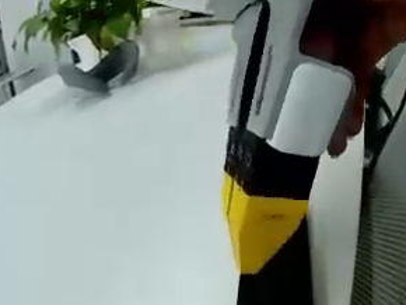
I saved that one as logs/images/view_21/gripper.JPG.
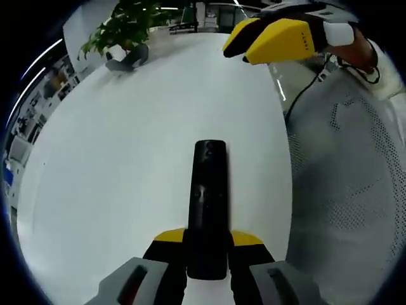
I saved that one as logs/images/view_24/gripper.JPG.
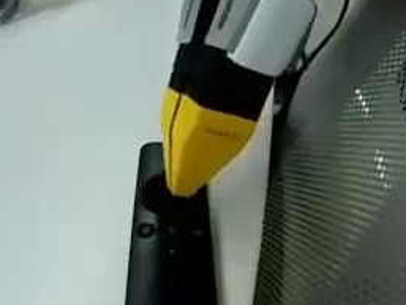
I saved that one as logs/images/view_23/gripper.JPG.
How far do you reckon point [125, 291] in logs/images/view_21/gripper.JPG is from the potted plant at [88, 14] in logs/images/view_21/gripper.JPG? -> 58.4 cm
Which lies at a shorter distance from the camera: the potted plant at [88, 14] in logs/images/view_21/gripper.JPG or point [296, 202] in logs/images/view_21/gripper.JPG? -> point [296, 202] in logs/images/view_21/gripper.JPG
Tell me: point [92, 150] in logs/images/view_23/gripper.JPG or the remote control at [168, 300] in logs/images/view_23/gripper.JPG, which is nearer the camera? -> the remote control at [168, 300] in logs/images/view_23/gripper.JPG
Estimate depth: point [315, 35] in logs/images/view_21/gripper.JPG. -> 8.5 cm
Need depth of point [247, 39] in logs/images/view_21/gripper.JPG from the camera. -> 13.2 cm
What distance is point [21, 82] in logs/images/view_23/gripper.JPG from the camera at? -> 28.7 cm
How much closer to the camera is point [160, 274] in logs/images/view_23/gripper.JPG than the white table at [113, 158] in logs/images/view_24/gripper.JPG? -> 3.4 cm
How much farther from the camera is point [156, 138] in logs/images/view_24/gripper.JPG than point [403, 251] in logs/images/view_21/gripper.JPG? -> 5.1 cm
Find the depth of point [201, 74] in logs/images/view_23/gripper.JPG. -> 11.9 cm
